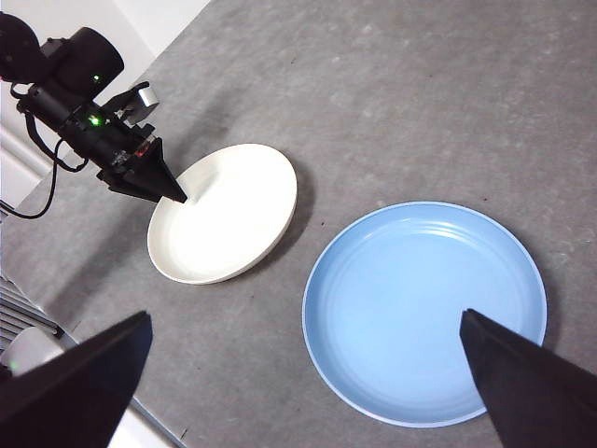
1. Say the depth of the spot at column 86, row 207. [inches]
25.4 in
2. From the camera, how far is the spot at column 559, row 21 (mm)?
499 mm
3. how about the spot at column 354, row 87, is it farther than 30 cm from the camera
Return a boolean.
true
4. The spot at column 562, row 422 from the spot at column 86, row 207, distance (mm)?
685 mm
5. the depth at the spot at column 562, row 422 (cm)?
8.1 cm
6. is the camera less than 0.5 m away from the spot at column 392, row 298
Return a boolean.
true
